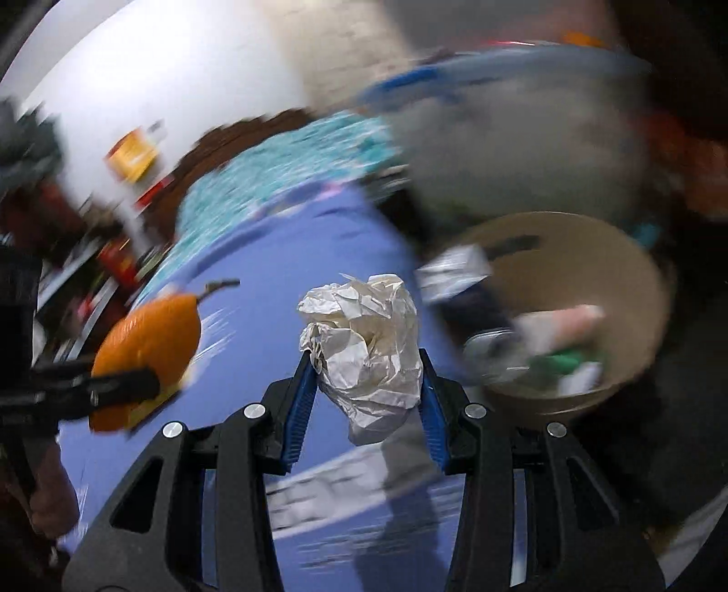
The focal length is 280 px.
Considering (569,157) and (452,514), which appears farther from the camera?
(569,157)

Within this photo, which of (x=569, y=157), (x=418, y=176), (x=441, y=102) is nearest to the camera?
(x=569, y=157)

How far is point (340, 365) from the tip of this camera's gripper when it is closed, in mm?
29

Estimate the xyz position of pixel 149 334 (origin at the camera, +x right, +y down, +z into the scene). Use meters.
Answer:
(-0.117, 0.022, 0.121)

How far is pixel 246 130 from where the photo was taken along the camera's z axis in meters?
1.92

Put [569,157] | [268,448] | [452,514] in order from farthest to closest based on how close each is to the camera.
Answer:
1. [569,157]
2. [452,514]
3. [268,448]

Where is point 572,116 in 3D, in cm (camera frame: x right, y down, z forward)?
(20.4, -17.2, 17.4)

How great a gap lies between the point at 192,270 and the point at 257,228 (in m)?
0.19

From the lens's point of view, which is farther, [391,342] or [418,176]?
[418,176]

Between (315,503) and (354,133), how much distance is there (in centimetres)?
123.2

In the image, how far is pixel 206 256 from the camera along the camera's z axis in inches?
22.07

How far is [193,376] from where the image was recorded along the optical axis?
25.6 centimetres

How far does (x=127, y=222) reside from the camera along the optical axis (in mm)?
1753

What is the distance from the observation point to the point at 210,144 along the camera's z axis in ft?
6.03

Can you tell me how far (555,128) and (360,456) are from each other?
0.33 metres

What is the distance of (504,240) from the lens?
28.6cm

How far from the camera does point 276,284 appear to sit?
0.33 m

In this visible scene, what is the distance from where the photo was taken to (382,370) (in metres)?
0.10

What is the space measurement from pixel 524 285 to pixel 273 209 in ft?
1.71

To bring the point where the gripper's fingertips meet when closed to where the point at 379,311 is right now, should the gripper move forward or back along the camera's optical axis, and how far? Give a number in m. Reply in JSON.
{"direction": "back", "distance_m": 0.023}

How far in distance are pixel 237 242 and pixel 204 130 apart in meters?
2.08

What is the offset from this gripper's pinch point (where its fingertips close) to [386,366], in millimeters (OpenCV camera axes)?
(7, -10, -29)

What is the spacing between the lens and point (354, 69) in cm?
127.5

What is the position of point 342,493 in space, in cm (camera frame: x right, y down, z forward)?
(-1.1, 10.7, 12.2)

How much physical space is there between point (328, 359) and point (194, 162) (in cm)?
248.1

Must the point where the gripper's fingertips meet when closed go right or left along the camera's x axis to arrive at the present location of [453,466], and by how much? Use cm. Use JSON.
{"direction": "right", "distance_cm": 2.3}

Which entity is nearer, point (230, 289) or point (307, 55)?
point (230, 289)
